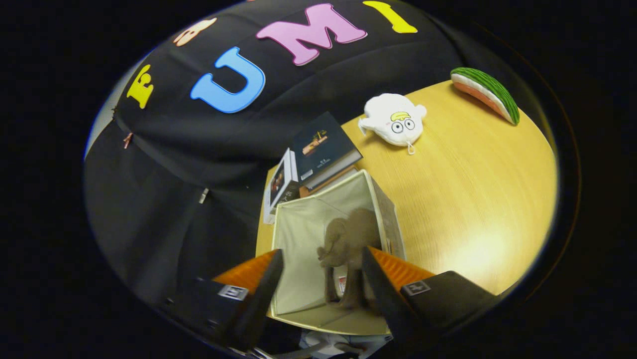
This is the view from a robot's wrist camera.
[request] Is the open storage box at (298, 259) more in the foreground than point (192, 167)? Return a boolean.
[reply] True
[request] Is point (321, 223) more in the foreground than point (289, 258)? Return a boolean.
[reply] False
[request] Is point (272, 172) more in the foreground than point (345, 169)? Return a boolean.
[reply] False
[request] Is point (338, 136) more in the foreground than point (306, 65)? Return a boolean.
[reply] True
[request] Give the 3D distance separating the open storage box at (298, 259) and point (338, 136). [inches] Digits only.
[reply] 13.7
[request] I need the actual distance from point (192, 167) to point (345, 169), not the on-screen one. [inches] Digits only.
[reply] 34.7
